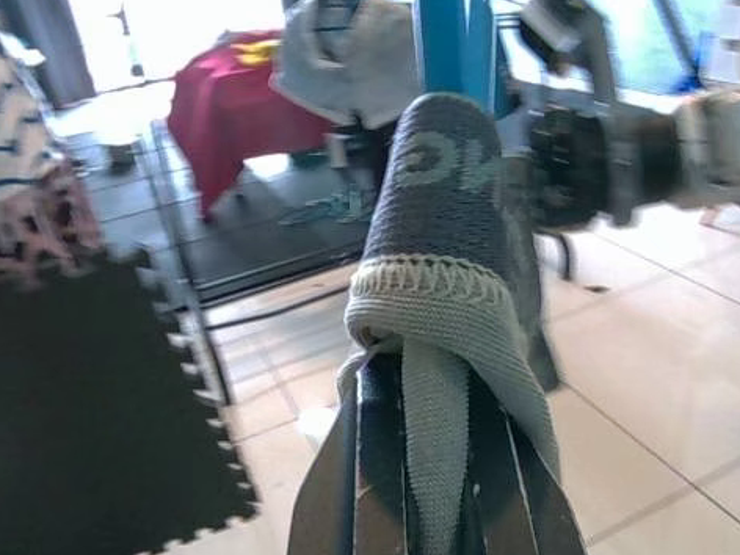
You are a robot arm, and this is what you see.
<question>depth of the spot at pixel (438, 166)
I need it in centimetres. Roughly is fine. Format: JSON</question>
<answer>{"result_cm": 10}</answer>
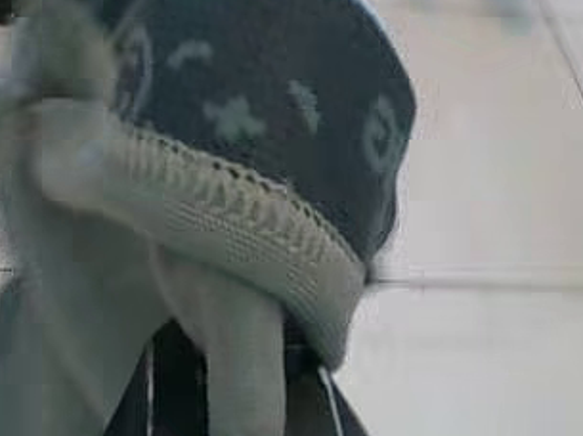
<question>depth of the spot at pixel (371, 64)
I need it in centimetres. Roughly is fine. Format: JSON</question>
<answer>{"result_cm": 8}</answer>
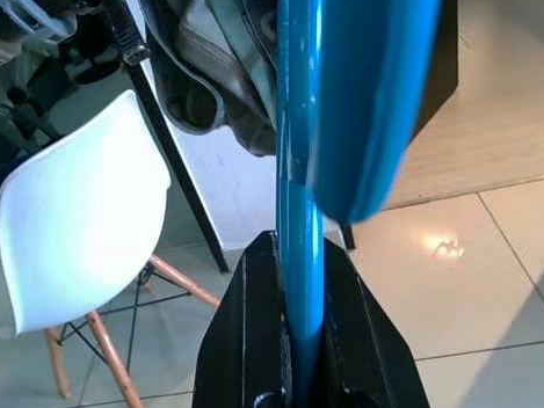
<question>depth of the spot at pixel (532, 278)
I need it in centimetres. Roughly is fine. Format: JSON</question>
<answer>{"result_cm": 107}</answer>
